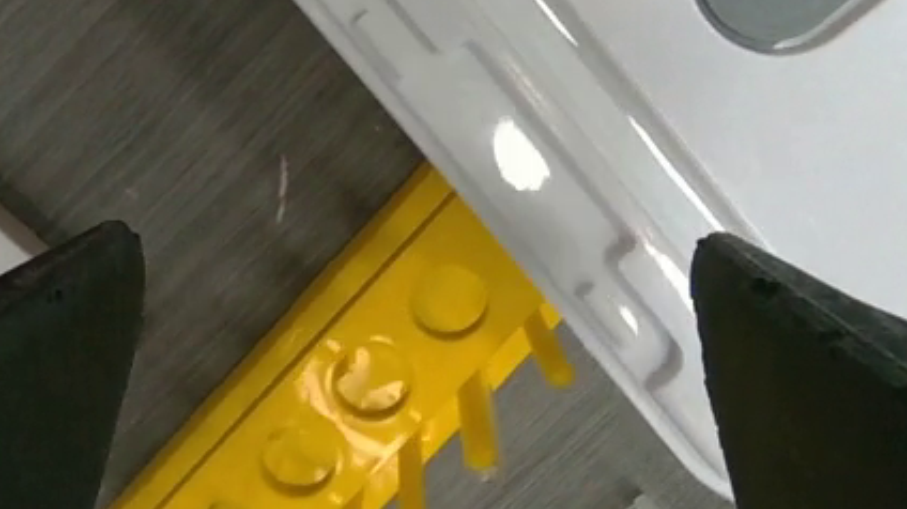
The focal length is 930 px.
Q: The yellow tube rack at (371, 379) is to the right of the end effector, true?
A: No
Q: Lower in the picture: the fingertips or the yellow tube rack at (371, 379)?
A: The yellow tube rack at (371, 379)
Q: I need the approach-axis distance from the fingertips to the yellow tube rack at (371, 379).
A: 3.0 cm
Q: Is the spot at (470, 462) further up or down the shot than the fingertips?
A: Down
